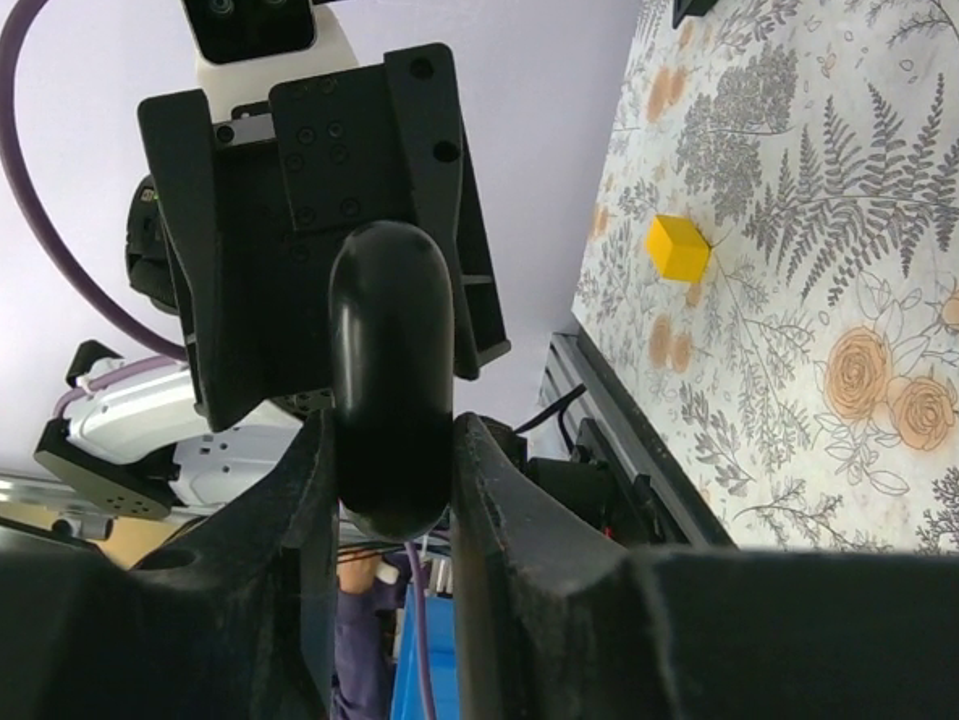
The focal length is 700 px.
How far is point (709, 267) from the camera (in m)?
0.444
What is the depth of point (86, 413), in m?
0.471
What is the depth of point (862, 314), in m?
0.292
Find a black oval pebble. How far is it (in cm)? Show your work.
Position in the image: (393, 368)
Endpoints: (391, 222), (391, 537)
Apparent span = 537 - 222 = 315 px
Physical span ≈ 6.0 cm
Distance from the camera = focal length · physical span / apparent span = 700 · 6.0 / 315 = 13.3 cm
